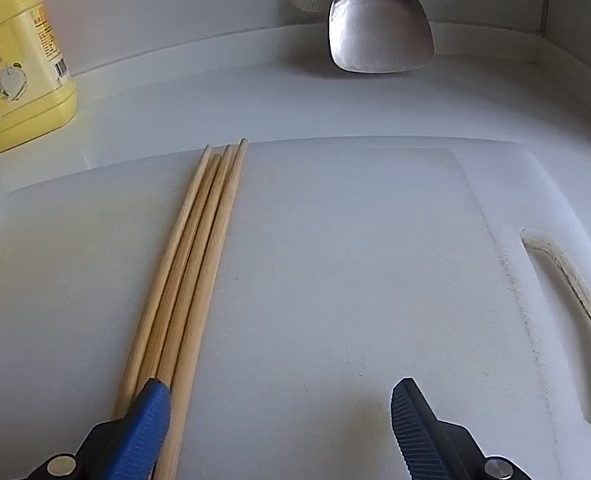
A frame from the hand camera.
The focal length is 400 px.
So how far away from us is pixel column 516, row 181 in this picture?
203 mm

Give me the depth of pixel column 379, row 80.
339 mm

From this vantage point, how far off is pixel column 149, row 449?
90 mm

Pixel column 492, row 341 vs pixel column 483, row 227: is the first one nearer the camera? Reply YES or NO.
YES

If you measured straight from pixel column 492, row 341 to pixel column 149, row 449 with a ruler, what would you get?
122 mm

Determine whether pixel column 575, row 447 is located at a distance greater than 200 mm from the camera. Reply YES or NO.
NO

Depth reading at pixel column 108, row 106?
385 mm

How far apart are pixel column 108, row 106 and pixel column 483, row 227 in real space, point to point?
383 mm

